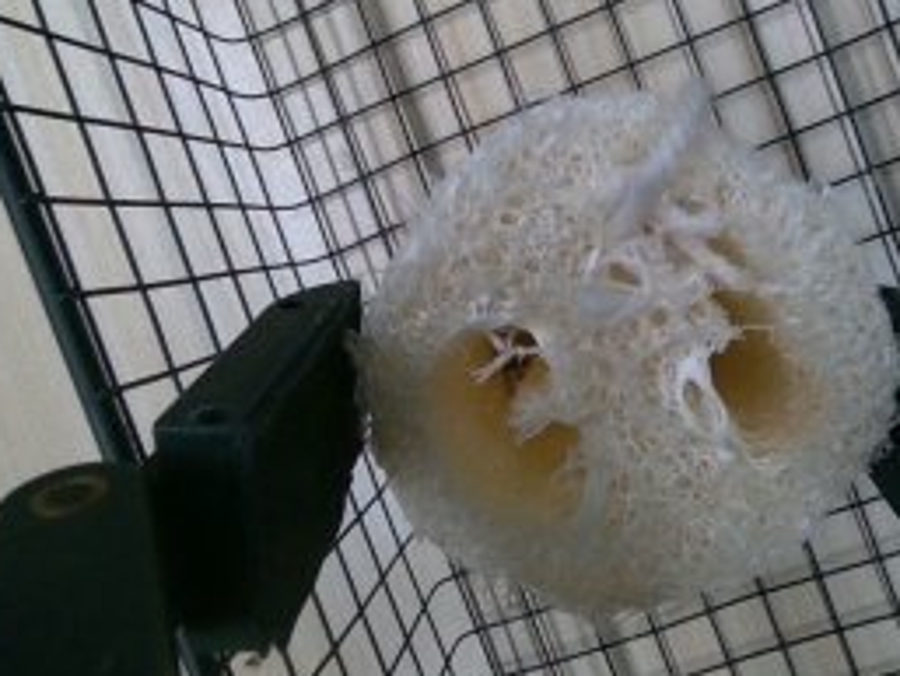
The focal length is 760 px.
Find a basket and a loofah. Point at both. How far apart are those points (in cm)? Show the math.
Basket: at (250, 33), depth ≈ 17.2 cm
Loofah: at (632, 345), depth ≈ 7.2 cm
Difference across the image ≈ 9.6 cm
Depth difference = 17.2 - 7.2 = 10.0 cm
Total distance = sqrt(difference across the image^2 + depth difference^2) = sqrt(9.6^2 + 10.0^2) = 13.9 cm
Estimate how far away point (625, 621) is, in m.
0.173
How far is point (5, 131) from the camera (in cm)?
9.5
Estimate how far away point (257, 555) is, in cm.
6.8
